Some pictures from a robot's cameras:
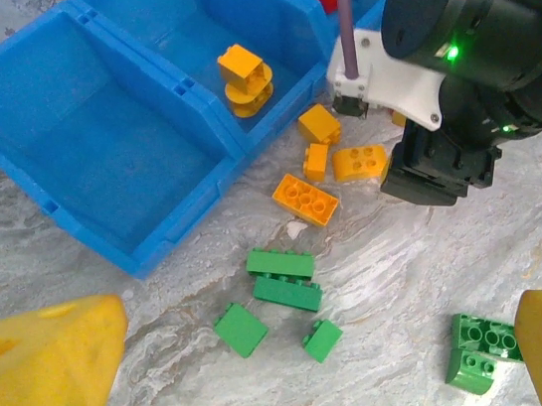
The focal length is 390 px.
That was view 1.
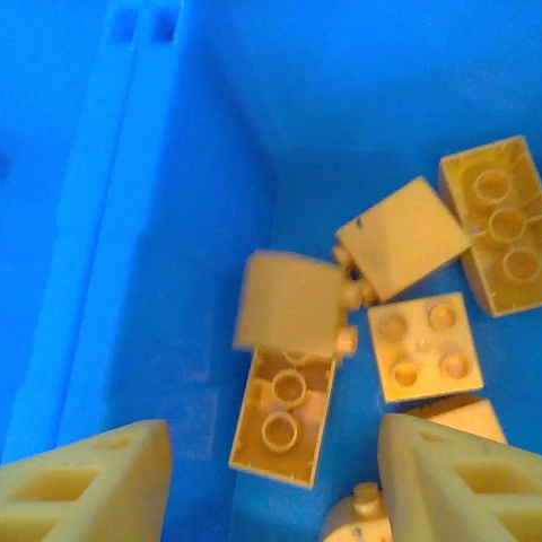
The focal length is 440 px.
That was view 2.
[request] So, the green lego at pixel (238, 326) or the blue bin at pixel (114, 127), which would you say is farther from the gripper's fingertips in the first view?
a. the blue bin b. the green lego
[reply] a. the blue bin
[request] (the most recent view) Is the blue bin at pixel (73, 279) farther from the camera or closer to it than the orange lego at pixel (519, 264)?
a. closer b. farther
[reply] a. closer
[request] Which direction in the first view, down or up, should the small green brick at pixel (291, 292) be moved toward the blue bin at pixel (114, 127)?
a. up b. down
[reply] a. up
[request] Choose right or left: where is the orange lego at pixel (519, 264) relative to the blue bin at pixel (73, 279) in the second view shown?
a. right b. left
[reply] a. right
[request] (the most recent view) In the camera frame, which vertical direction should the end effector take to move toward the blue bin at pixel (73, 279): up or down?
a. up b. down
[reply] a. up
